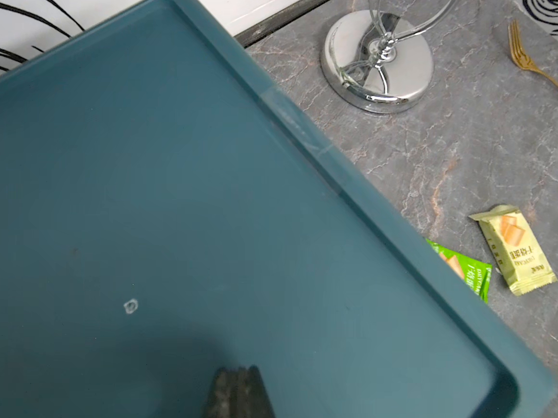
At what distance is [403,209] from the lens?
389 mm

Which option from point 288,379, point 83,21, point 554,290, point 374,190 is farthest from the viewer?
point 554,290

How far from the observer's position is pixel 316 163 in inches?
4.93

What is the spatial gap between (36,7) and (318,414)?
1.165 feet

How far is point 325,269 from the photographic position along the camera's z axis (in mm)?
115

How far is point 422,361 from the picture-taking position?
111 mm

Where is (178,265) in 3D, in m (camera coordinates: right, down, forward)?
(-0.036, 0.019, 0.110)

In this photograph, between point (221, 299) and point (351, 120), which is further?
point (351, 120)

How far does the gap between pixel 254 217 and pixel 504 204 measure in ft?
1.293

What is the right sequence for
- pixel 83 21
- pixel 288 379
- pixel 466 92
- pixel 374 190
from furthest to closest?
pixel 466 92 → pixel 83 21 → pixel 374 190 → pixel 288 379

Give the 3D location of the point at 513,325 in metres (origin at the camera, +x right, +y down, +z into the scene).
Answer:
(0.236, 0.112, 0.371)

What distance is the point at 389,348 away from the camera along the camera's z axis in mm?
111

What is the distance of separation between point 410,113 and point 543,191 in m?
0.176

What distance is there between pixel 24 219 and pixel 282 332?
0.331ft

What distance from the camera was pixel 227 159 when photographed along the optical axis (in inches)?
4.89

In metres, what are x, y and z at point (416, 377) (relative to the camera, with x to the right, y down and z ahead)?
(0.042, 0.049, 0.110)

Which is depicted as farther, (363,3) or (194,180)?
(363,3)

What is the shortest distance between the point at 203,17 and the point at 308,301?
12.2cm

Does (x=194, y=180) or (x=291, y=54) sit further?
(x=291, y=54)

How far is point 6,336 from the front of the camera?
9.5 centimetres

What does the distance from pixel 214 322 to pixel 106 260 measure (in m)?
0.044

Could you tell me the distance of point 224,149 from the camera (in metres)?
0.125

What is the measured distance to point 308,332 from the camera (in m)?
0.108
